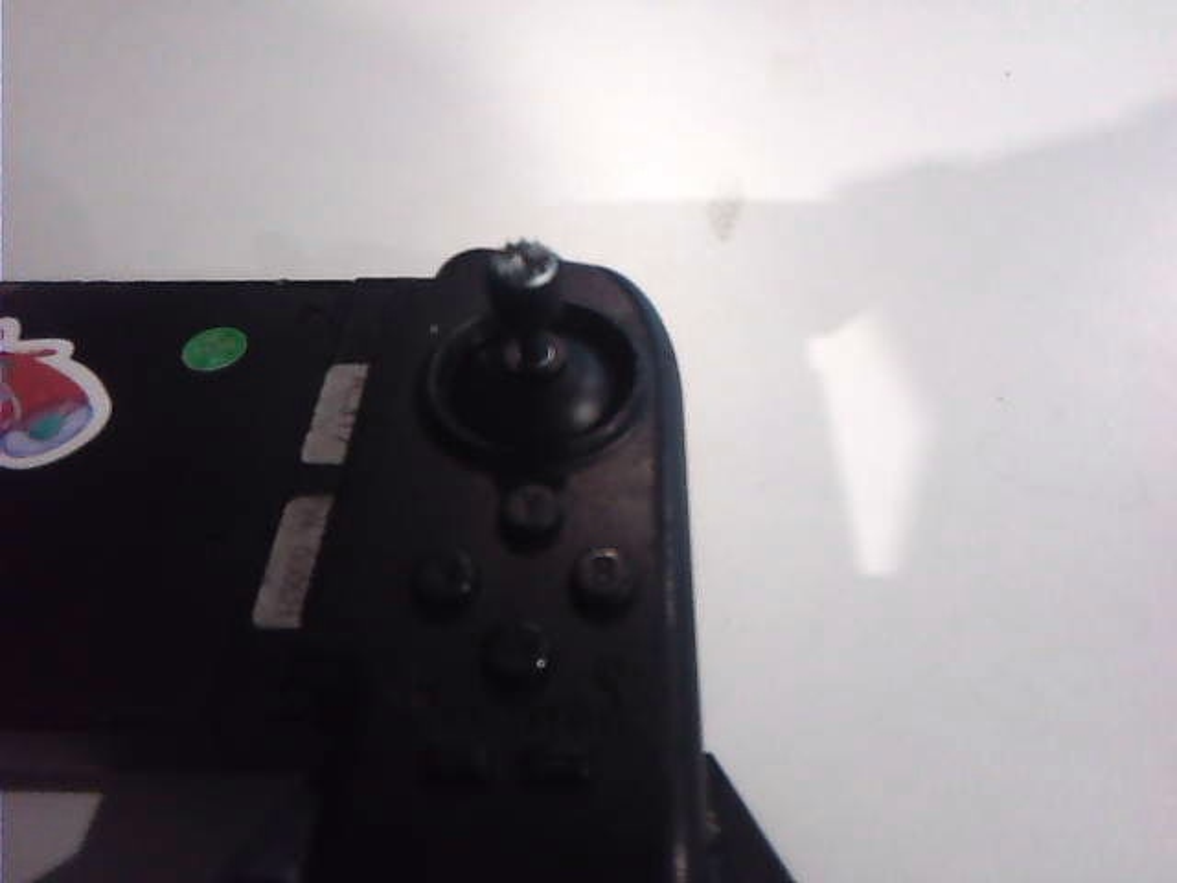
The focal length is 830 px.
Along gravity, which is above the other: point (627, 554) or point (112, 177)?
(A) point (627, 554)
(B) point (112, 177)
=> A
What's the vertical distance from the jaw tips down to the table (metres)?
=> 0.031 m
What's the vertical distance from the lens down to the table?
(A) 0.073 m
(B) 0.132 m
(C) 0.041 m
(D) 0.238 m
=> B
